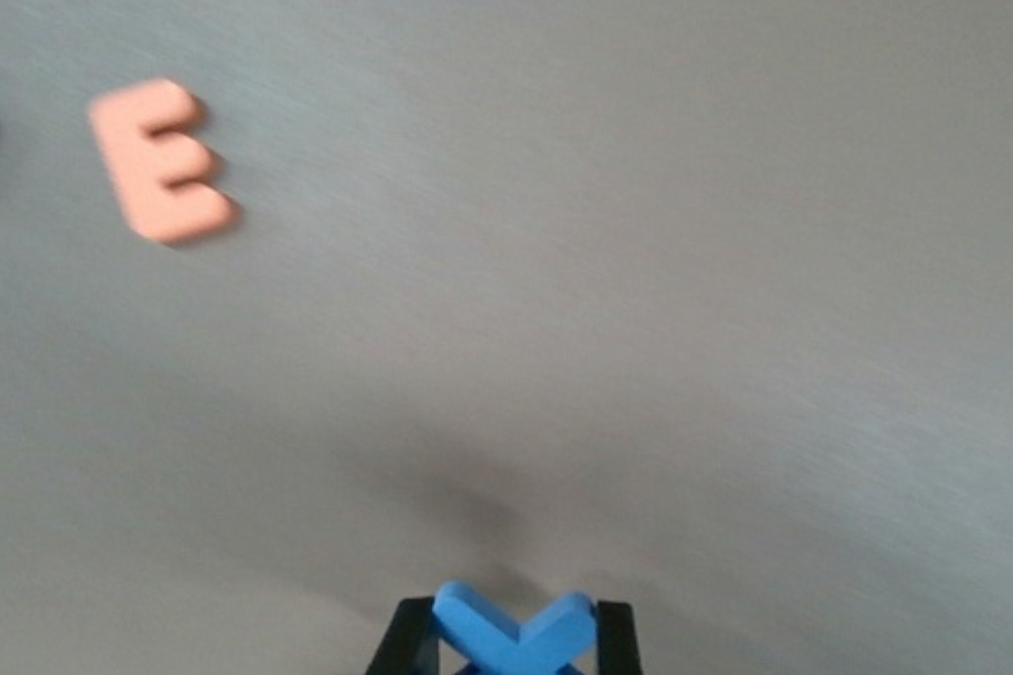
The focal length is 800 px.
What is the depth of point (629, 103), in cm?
18.3
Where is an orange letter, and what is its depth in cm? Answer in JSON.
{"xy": [161, 169], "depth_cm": 17.0}
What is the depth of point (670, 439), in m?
0.19
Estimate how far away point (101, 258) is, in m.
0.18
